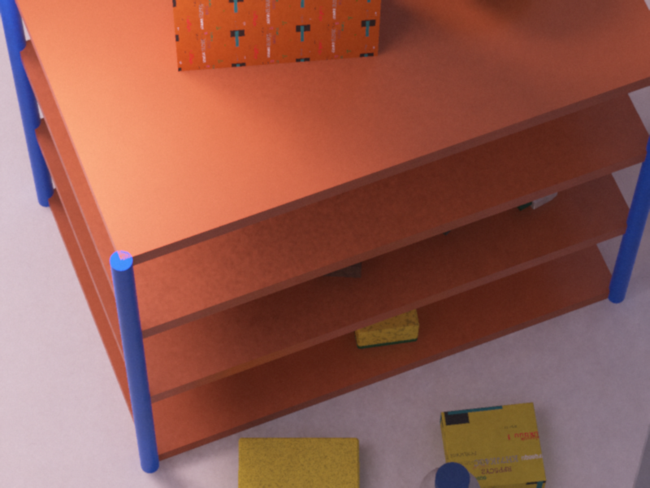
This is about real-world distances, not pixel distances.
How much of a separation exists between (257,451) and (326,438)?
2.49 inches

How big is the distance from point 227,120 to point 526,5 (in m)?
0.261

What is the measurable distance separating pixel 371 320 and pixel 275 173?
11.67 inches

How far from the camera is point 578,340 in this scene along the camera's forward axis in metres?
2.376

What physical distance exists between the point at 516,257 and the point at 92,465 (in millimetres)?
434

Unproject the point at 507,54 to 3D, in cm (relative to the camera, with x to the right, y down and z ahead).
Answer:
(14.5, -15.1, 200.9)

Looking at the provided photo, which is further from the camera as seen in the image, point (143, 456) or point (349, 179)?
point (143, 456)

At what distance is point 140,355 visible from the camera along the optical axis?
2074 mm

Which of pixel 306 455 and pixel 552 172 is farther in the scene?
pixel 306 455

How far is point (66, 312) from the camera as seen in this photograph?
2.382m

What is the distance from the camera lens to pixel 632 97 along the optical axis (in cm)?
249.1

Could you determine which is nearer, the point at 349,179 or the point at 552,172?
the point at 349,179

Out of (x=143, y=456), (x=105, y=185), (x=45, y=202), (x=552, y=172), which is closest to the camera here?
(x=105, y=185)

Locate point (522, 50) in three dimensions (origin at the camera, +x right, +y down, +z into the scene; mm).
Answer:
(157, -154, 2011)

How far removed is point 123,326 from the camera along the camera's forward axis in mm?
2020

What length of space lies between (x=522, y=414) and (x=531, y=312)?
10.7cm

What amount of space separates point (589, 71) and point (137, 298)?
410 millimetres

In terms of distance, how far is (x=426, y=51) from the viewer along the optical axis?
2009 mm

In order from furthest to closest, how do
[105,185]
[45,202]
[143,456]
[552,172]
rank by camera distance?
[45,202] > [143,456] > [552,172] > [105,185]

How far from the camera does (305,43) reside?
1.978m

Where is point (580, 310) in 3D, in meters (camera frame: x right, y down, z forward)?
(0.242, 0.063, 2.389)

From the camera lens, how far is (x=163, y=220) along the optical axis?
6.369ft

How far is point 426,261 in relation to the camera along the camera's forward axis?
88.08 inches
